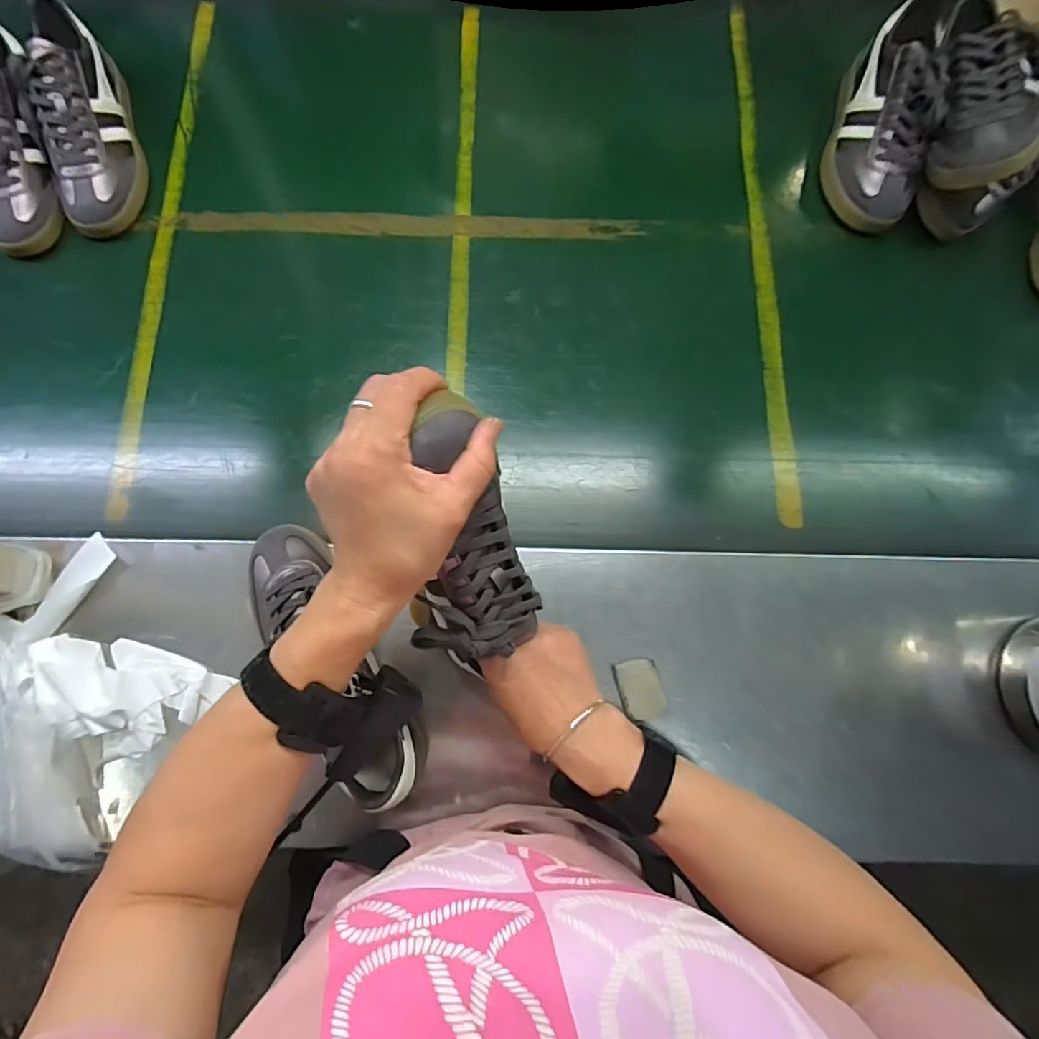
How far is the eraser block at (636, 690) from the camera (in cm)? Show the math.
Opposite edges: (632, 659), (649, 722)
True size ≈ 6.0 cm
Size in the image = √((649 − 632)² + (722 − 659)²) = 65 px
Focal length ≈ 530 px
Distance = focal length × true size / size in the image = 530 × 6.0 / 65 = 48.9 cm
